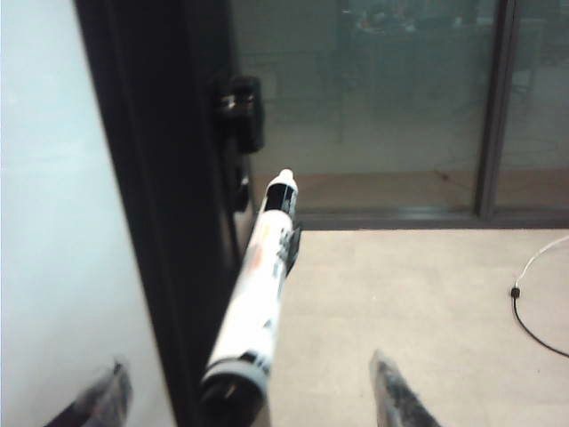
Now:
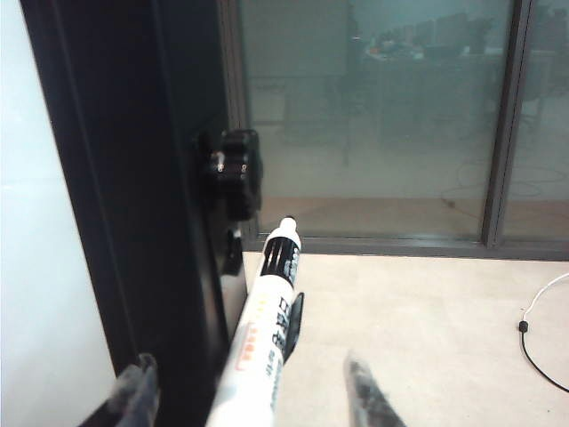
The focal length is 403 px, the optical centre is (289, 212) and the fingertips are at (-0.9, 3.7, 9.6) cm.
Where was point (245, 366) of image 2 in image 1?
[255, 272]
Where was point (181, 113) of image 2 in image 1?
[201, 59]
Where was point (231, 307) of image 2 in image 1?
[241, 236]
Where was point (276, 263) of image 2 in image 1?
[277, 202]
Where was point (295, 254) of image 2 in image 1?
[293, 196]
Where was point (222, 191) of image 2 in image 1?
[233, 127]
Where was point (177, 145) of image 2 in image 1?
[198, 85]
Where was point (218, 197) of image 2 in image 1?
[230, 133]
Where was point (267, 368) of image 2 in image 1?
[272, 273]
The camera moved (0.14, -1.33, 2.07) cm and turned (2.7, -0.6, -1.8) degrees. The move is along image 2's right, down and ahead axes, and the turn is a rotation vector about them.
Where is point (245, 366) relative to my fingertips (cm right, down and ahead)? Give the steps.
In image 1: (255, 272)
Lens distortion: small
Without the rotation = (255, 272) rotated by (-2.7, 0.6, 1.8) degrees = (257, 290)
Parallax in y = 290 − 366 = -76 px
Pixels from centre = 290 − 212 = 78 px
Depth = (focal length × move down − pixels from centre × move ahead) / parallax = (403 × (-1.33) − 78 × 2.07) / (-76) = (-535.99 − 161.46) / (-76) = -697.45 / (-76) = 9.2 cm
Right of the camera = (x − centre x) × depth / focal length = (245 − 289) × 9.2 / 403 = -1.0 cm
Down from the camera = (y − centre y) × depth / focal length = (366 − 212) × 9.2 / 403 = 3.5 cm
From the fingertips = (right, down, depth) − fingertips = (-1.0, 3.5, 9.2) − (-0.9, 3.7, 9.6) = (-0.1, -0.2, -0.4) cm
Would the fingertips close on that exact spot? yes
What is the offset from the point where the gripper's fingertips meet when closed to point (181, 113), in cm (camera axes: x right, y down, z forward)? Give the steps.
In image 1: (201, 59)
Lens distortion: small
Without the rotation = (201, 59) rotated by (-2.7, 0.6, 1.8) degrees = (211, 78)
Parallax in y = 78 − 113 = -35 px
Pixels from centre = 78 − 212 = -134 px
Depth = (focal length × move down − pixels from centre × move ahead) / parallax = (403 × (-1.33) − (-134) × 2.07) / (-35) = (-535.99 − (-277.38)) / (-35) = -258.61 / (-35) = 7.4 cm
Right of the camera = (x − centre x) × depth / focal length = (181 − 289) × 7.4 / 403 = -2.0 cm
Down from the camera = (y − centre y) × depth / focal length = (113 − 212) × 7.4 / 403 = -1.8 cm
From the fingertips = (right, down, depth) − fingertips = (-2.0, -1.8, 7.4) − (-0.9, 3.7, 9.6) = (-1.1, -5.5, -2.2) cm
Would the fingertips close on that exact spot? no
